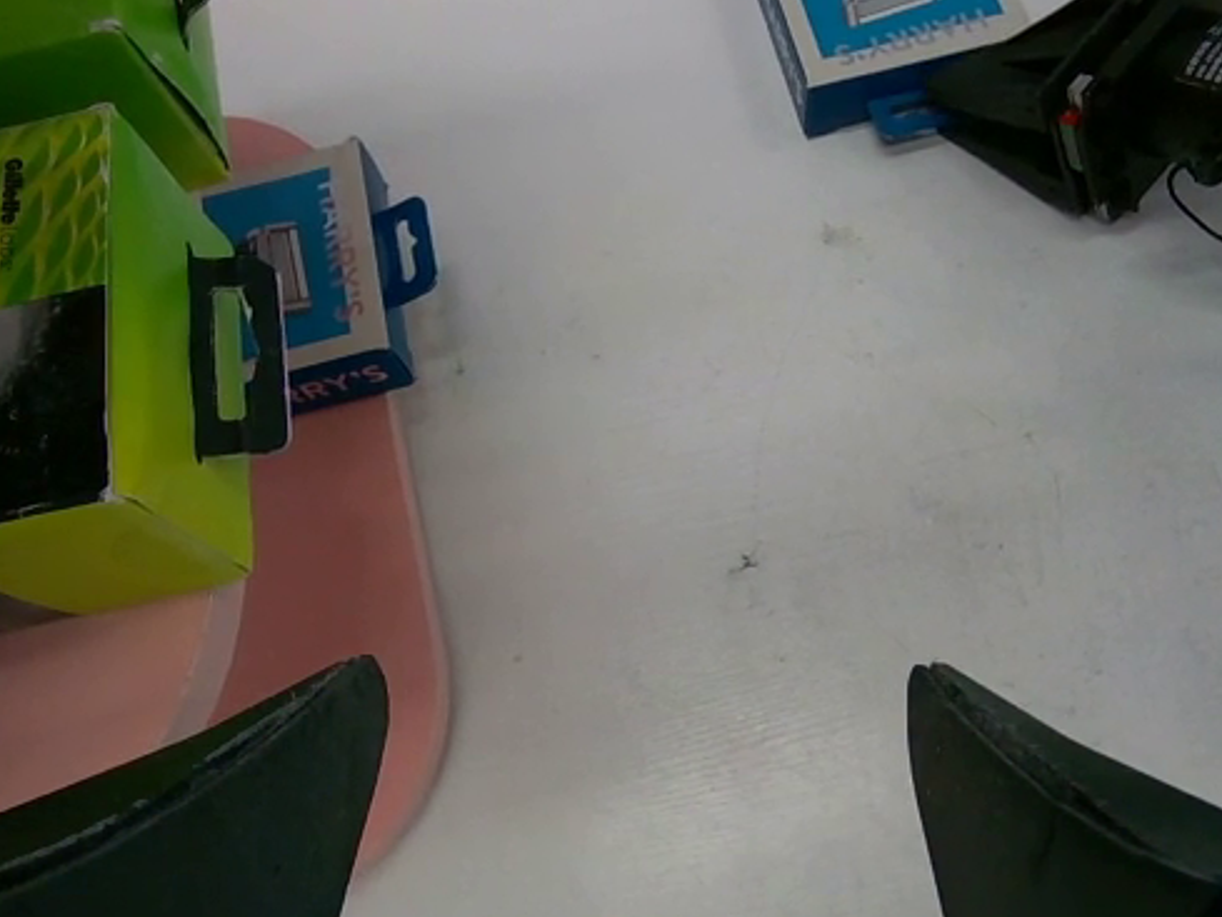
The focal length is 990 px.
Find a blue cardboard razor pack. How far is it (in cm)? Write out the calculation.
Pixel: (351, 256)
Edges: (294, 160), (397, 388)
Size in pixels = √((397 − 294)² + (388 − 160)²) = 250 px
Real size ≈ 11.6 cm
Distance = focal length × real size / size in pixels = 990 × 11.6 / 250 = 45.9 cm
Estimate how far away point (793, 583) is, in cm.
42.5
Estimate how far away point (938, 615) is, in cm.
41.5
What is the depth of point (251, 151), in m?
0.489
